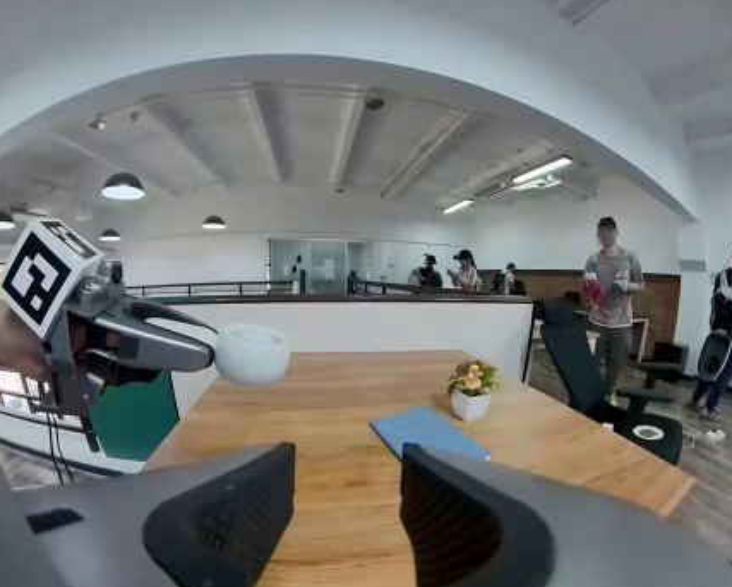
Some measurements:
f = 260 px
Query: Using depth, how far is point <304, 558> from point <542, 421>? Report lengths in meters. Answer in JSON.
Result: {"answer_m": 0.61}
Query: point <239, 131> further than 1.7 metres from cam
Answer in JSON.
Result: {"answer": true}
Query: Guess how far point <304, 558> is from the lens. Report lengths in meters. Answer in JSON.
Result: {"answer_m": 0.21}
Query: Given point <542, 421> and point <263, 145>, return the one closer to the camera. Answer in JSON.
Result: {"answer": "point <542, 421>"}
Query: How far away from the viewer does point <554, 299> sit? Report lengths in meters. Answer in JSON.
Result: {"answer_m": 1.30}
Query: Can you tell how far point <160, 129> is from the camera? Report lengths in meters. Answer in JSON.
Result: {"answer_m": 3.21}
